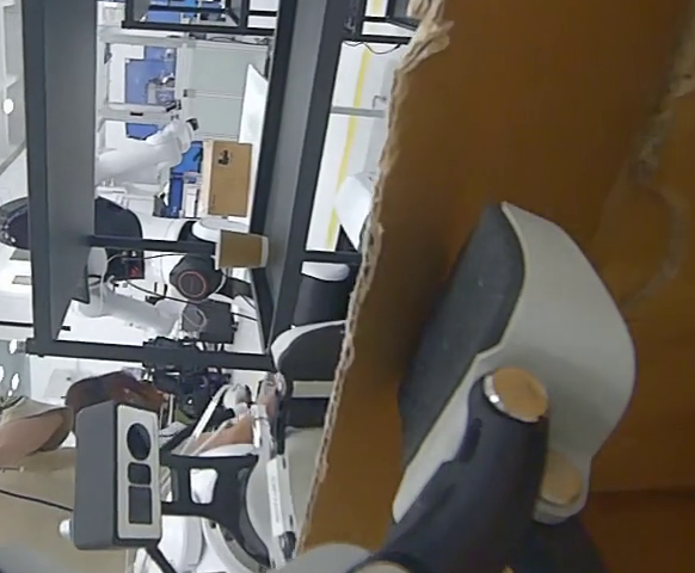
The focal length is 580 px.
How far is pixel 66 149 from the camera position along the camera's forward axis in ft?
2.248

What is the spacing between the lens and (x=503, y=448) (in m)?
0.077

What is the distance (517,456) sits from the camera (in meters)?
0.077

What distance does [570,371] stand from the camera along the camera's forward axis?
88 mm

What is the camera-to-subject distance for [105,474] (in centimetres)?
27.5

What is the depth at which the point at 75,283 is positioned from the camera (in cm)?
84.1

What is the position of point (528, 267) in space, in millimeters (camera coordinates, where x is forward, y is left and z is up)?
(89, -24, 2)

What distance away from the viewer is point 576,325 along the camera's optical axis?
0.289ft

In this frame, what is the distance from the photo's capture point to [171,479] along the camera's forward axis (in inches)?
13.05

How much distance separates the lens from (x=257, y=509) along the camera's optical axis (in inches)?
13.06
